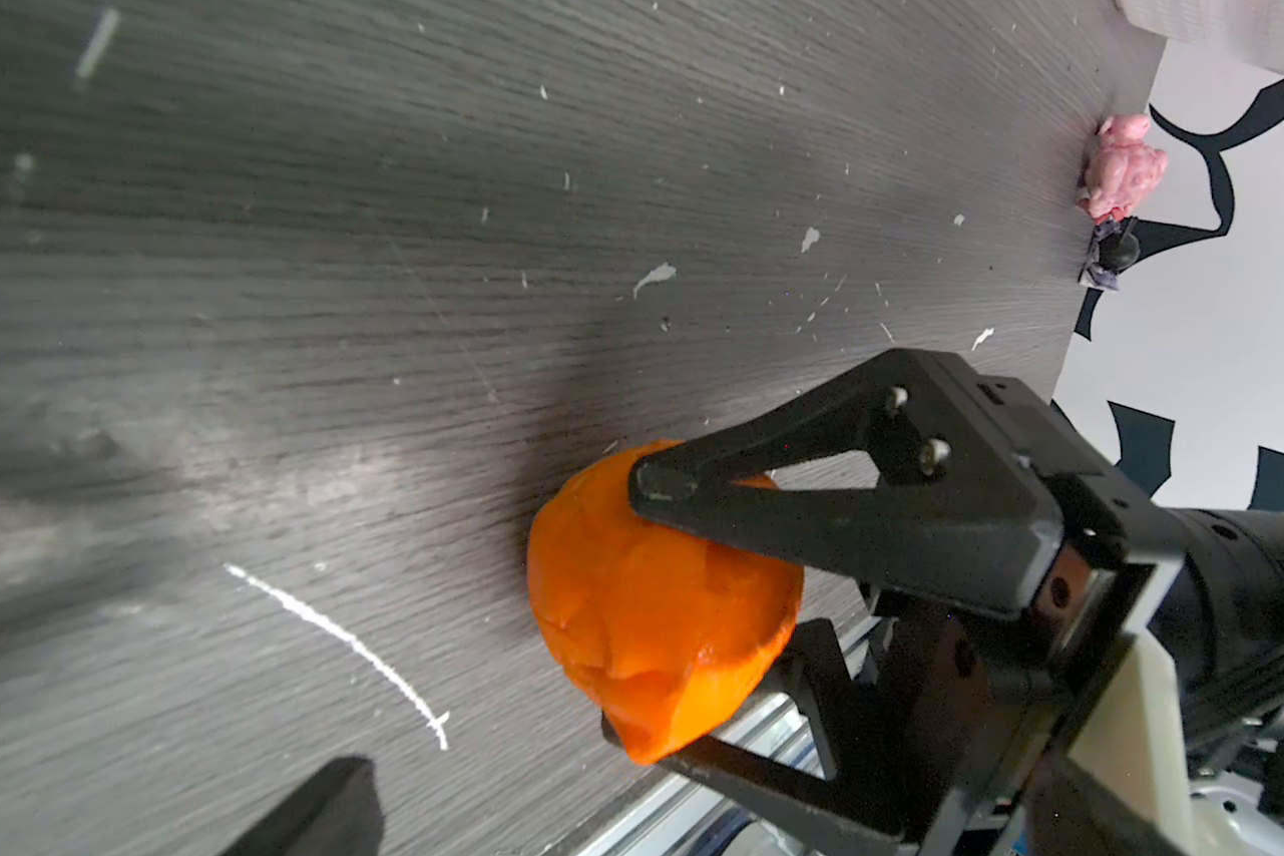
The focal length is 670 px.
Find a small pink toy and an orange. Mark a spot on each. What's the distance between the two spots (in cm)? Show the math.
Small pink toy: pixel (1124, 170), depth: about 45.9 cm
Orange: pixel (663, 612), depth: about 13.7 cm
Offset across the image: about 36.1 cm
Depth offset = 45.9 - 13.7 = 32.2 cm
Distance = sqrt(offset across the image^2 + depth offset^2) = sqrt(36.1^2 + 32.2^2) = 48.4 cm
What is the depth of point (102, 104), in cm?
8.5
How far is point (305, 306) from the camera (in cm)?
11.1
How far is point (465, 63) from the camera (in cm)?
11.9
